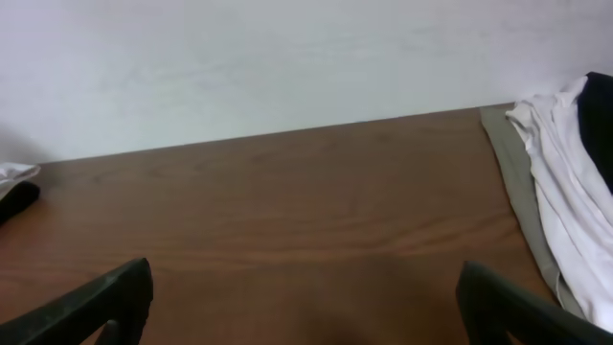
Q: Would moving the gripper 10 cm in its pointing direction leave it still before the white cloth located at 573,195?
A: Yes.
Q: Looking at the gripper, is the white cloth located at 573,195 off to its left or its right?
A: Right.
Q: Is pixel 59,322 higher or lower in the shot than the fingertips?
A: Lower.
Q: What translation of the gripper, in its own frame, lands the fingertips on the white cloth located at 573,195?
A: Right: 26.4 cm; down: 7.6 cm; forward: 19.5 cm.
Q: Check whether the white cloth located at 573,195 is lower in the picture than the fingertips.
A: No.
